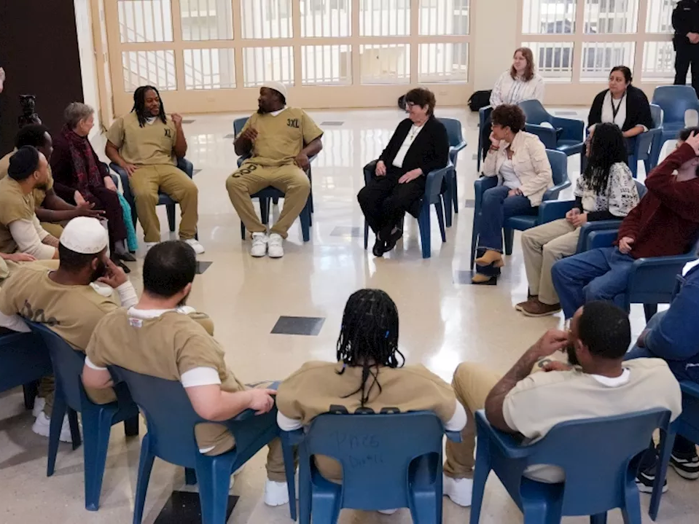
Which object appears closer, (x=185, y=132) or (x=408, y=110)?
(x=408, y=110)

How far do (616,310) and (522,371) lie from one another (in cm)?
29

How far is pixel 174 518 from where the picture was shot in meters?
2.62

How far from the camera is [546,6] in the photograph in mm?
10967

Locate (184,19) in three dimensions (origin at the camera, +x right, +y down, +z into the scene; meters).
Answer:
(-2.12, -3.11, 10.75)

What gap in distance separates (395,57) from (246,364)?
26.9 ft

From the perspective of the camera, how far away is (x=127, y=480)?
2834 millimetres

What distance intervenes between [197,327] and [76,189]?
2.92 m

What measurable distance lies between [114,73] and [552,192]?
25.0 ft

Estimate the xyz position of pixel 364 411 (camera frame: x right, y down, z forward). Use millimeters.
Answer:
(36, 369, 2066)

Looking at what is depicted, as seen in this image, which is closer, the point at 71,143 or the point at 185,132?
the point at 71,143

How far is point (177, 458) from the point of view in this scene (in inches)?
93.6

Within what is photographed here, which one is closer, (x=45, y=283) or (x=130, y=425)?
(x=45, y=283)

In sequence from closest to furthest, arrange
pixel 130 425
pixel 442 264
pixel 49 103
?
pixel 130 425, pixel 442 264, pixel 49 103

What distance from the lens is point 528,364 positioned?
86.1 inches

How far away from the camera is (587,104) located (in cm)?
1101

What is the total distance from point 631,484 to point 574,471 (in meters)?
0.20

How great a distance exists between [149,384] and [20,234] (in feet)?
6.17

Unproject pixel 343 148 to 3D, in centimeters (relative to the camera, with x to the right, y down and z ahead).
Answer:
(-6, -116, 855)

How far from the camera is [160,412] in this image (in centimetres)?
232

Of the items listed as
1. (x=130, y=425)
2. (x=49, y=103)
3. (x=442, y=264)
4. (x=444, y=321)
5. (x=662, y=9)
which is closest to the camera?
(x=130, y=425)

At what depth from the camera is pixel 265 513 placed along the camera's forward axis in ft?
8.64

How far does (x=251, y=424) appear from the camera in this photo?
238 cm
